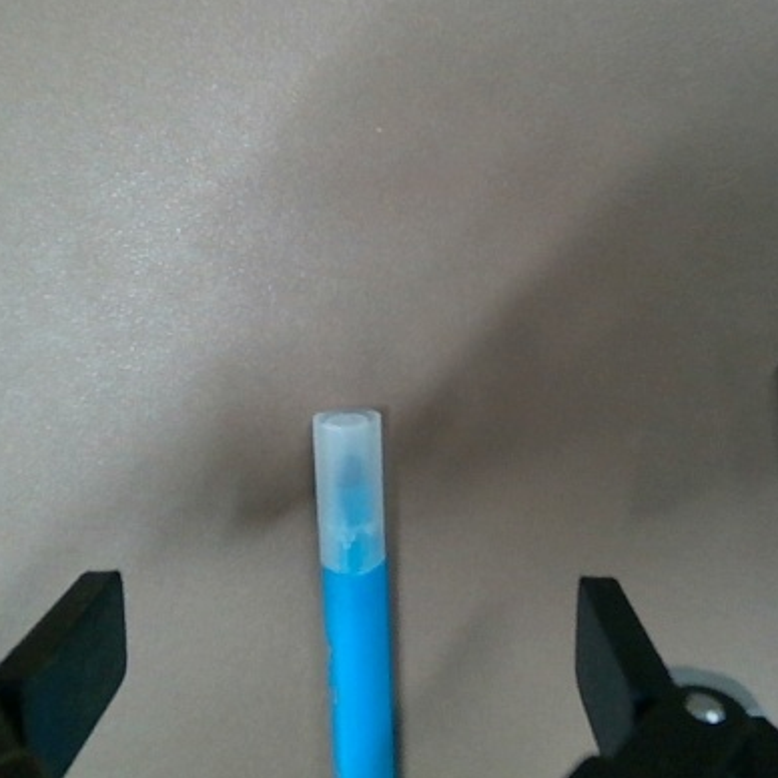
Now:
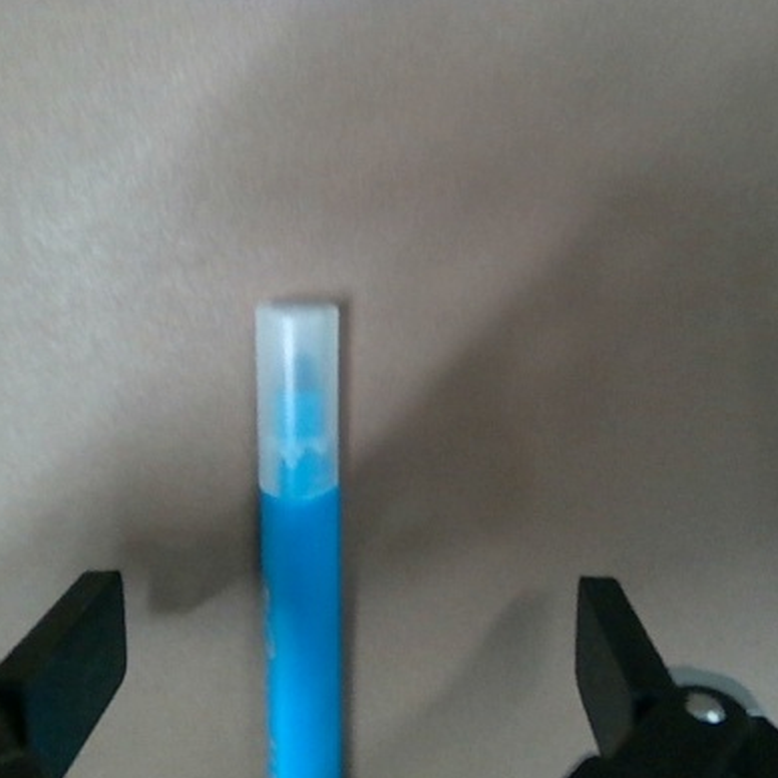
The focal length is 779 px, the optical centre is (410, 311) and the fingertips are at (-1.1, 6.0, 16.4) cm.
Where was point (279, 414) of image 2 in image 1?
[335, 506]
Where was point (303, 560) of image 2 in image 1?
[360, 622]
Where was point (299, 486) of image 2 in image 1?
[354, 564]
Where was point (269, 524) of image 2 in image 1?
[331, 591]
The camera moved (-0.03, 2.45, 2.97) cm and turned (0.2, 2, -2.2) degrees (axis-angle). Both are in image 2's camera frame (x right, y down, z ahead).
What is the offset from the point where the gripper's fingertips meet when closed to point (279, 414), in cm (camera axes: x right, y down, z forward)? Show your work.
Same point in image 1: (335, 506)
Lens distortion: small
Corrected for the turn = (335, 506) rotated by (-0.2, -2, 2.2) degrees = (300, 506)
Parallax in y = 506 - 414 = 92 px
Pixels from centre = 506 - 311 = 195 px
Depth = (focal length * move down - pixels from centre * move ahead) / parallax = (779 * 2.45 - 195 * 2.97) / 92 = (1908.55 - 579.15) / 92 = 1329.4 / 92 = 14.5 cm
Right of the camera = (x - centre x) * depth / focal length = (279 - 410) * 14.5 / 779 = -2.4 cm
Down from the camera = (y - centre y) * depth / focal length = (414 - 311) * 14.5 / 779 = 1.9 cm
Offset = (right, down, depth) - fingertips = (-2.4, 1.9, 14.5) - (-1.1, 6.0, 16.4) = (-1.3, -4.1, -1.9) cm
Would the fingertips close on that exact spot? no
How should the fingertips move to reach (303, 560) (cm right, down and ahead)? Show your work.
Same point in image 1: (360, 622)
Lens distortion: small
Corrected for the turn = (360, 622) rotated by (-0.2, -2, 2.2) degrees = (321, 623)
Parallax in y = 623 - 560 = 63 px
Pixels from centre = 623 - 311 = 312 px
Depth = (focal length * move down - pixels from centre * move ahead) / parallax = (779 * 2.45 - 312 * 2.97) / 63 = (1908.55 - 926.64) / 63 = 981.91 / 63 = 15.6 cm
Right of the camera = (x - centre x) * depth / focal length = (303 - 410) * 15.6 / 779 = -2.1 cm
Down from the camera = (y - centre y) * depth / focal length = (560 - 311) * 15.6 / 779 = 5.0 cm
Offset = (right, down, depth) - fingertips = (-2.1, 5.0, 15.6) - (-1.1, 6.0, 16.4) = (-1.0, -1.0, -0.8) cm
Would the fingertips close on that exact spot? maybe
